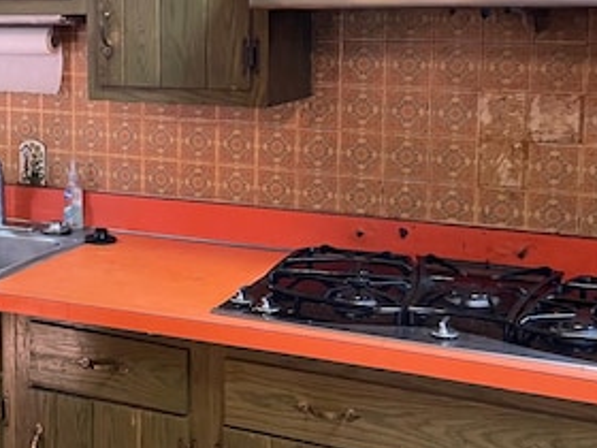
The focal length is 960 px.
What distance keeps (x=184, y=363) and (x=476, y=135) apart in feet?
2.95

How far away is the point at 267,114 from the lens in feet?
8.27

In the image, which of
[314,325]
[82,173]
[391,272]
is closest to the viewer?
[314,325]

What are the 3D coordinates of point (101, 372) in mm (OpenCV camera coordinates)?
(-433, 325, 2096)

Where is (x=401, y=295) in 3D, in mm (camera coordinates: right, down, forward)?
(216, 149, 2121)

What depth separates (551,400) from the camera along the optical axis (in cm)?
182

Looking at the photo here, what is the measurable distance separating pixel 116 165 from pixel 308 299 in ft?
2.89

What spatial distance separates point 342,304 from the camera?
2027 mm

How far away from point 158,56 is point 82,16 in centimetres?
28

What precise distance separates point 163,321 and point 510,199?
91 centimetres

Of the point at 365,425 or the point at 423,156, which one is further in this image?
the point at 423,156

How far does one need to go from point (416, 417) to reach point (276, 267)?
0.55 metres

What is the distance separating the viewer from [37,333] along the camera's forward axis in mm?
2138

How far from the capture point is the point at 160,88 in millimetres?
2301

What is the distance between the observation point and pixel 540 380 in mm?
1772

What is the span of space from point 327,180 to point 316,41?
0.36m

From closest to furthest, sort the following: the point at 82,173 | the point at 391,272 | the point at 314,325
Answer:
the point at 314,325
the point at 391,272
the point at 82,173

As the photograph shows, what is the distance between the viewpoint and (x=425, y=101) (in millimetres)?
2388

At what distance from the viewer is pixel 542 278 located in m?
2.24

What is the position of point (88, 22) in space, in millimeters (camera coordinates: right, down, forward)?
(-524, -505, 2326)

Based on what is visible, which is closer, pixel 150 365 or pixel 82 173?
pixel 150 365

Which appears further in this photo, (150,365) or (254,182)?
(254,182)

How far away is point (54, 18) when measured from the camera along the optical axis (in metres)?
2.40
